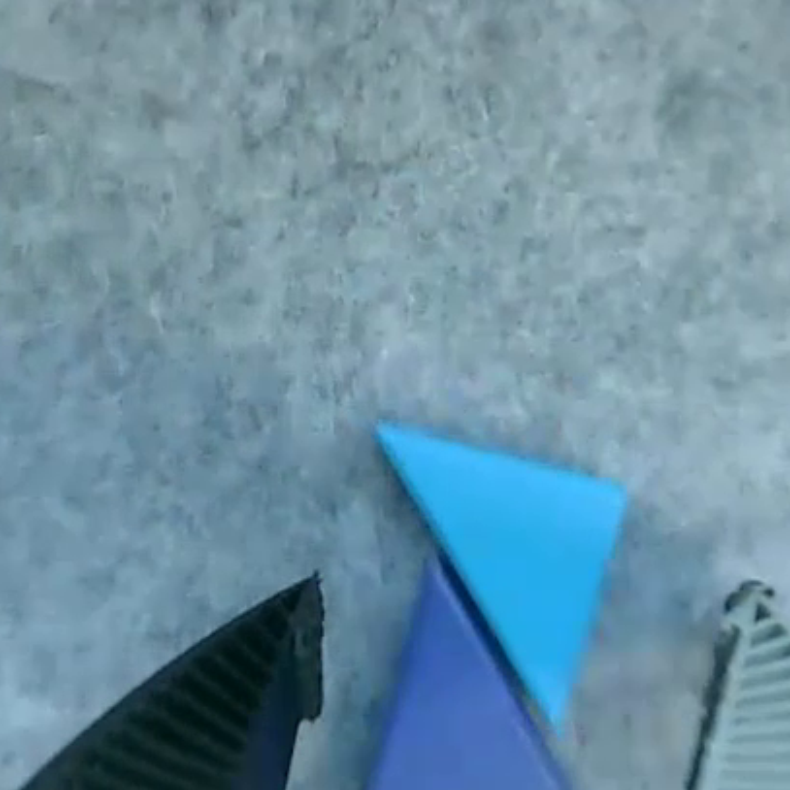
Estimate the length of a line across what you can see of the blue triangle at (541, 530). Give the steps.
Actual size ≈ 2.2 cm
Edges: (462, 578), (615, 486)
Size in pixels = √((615 - 462)² + (578 - 486)²) = 179 px
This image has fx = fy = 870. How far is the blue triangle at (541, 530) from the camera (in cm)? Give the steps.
Distance = focal length × actual size / size in pixels = 870 × 2.2 / 179 = 10.7 cm
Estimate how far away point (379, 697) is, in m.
0.122
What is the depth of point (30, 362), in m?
0.119
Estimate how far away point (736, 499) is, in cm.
11.5
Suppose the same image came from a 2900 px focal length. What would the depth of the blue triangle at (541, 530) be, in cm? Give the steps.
Distance = focal length × actual size / size in pixels = 2900 × 2.2 / 179 = 35.6 cm
